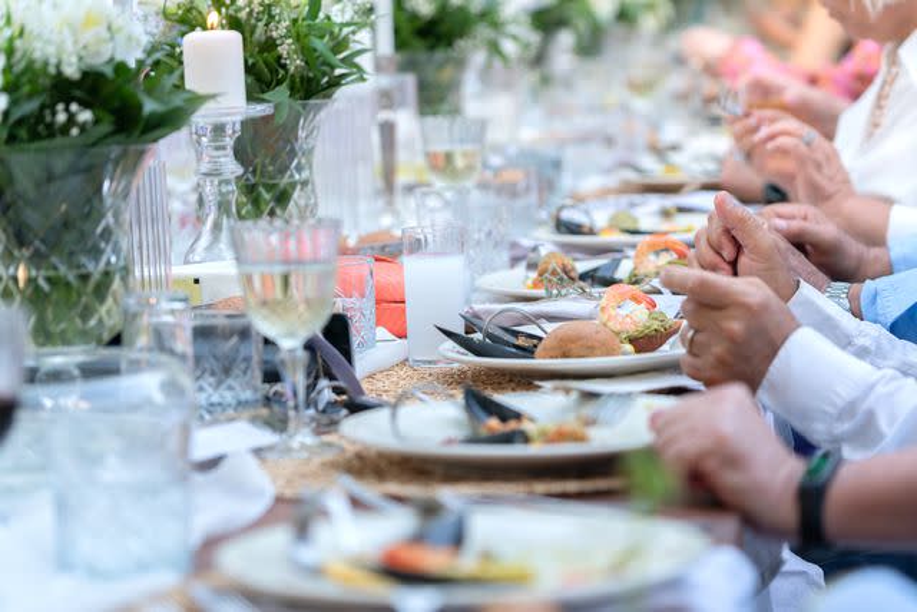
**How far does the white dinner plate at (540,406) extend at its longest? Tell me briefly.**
Around 0.25 m long.

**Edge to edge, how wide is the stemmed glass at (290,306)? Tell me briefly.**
Just about 0.07 m.

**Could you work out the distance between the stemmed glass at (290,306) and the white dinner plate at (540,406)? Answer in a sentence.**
They're about 0.25 m apart.

